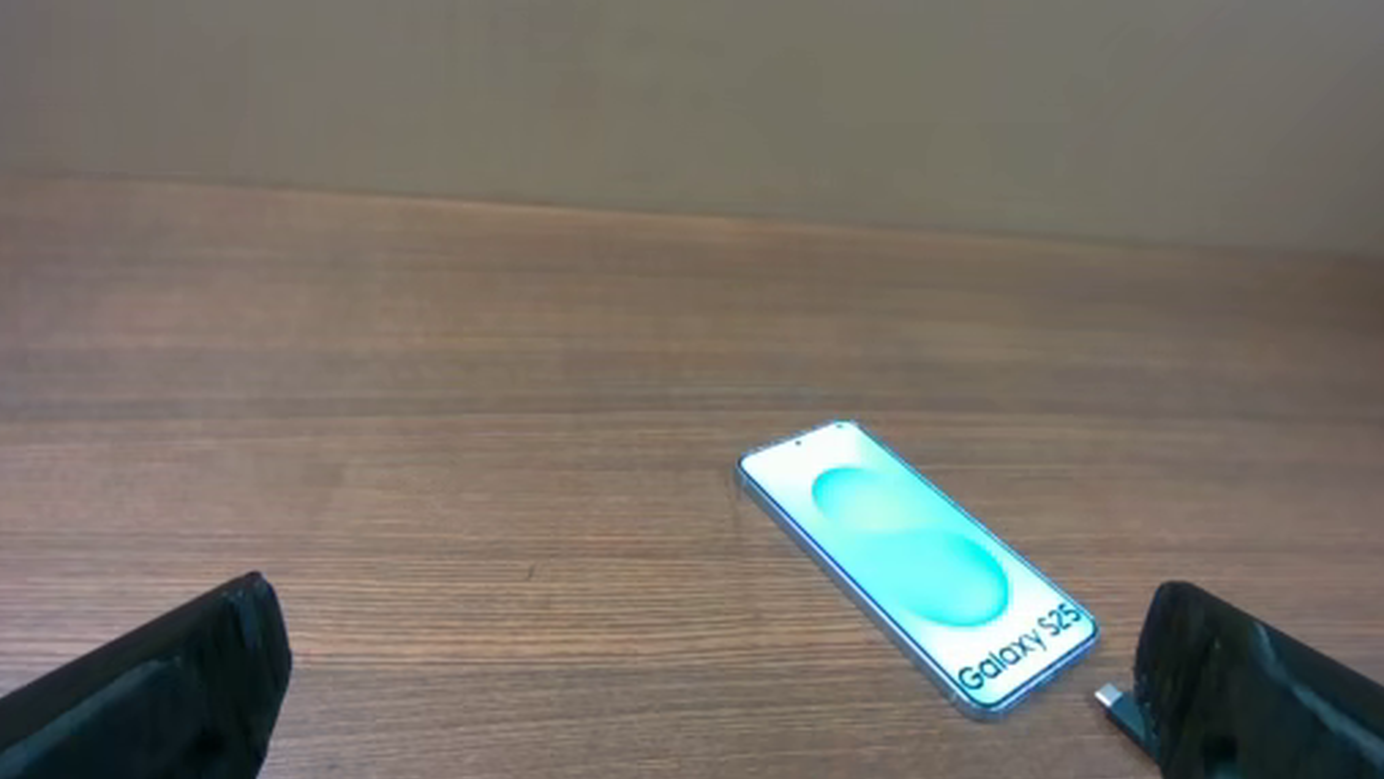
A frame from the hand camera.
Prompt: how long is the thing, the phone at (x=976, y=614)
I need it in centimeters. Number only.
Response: 14.3

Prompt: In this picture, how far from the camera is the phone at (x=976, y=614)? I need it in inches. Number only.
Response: 12.9

